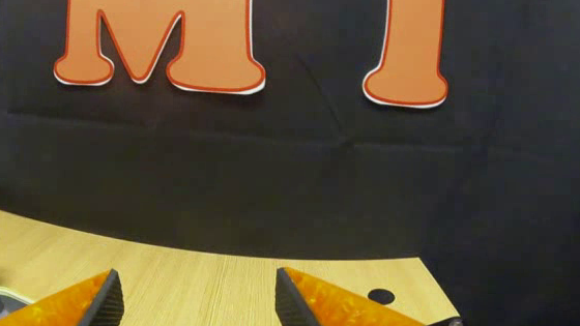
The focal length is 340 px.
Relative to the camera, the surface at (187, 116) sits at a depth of 50.9 cm.
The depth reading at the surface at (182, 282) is 56.0 cm.
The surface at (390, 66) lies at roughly 49.4 cm from the camera.
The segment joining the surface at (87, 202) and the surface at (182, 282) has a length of 26.5 cm.
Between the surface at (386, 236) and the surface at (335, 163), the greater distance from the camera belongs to the surface at (386, 236).
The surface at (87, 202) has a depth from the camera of 57.7 cm.
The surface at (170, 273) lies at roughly 57.3 cm from the camera.
